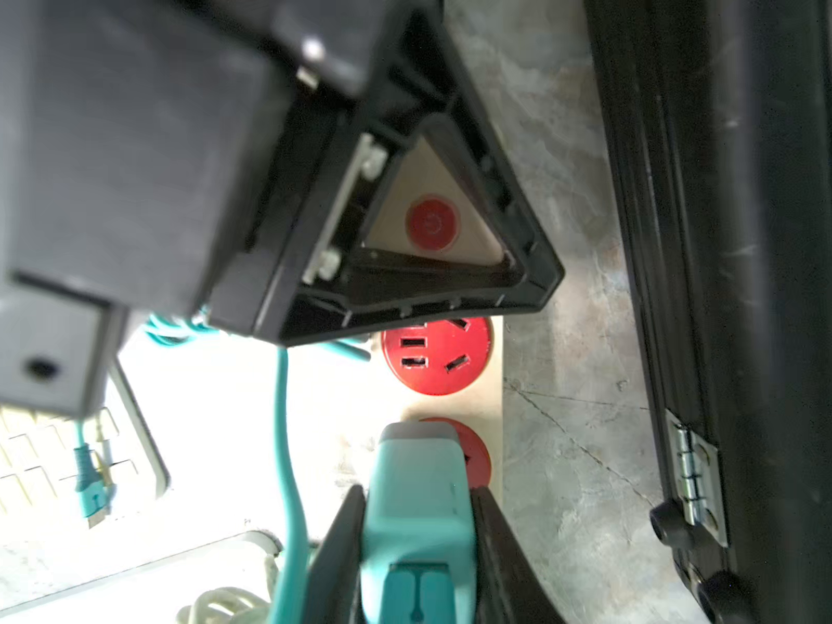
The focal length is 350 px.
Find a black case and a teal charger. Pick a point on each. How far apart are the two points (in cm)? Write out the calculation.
Black case: pixel (751, 98), depth ≈ 7.1 cm
Teal charger: pixel (418, 534), depth ≈ 7.3 cm
Difference in the image plane ≈ 10.8 cm
Depth difference = 7.3 − 7.1 = 0.2 cm
Distance = √(difference in the image plane² + depth difference²) = √(10.8² + 0.2²) = 10.8 cm
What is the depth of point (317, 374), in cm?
15.7
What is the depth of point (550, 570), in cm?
16.3
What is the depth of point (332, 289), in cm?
7.2
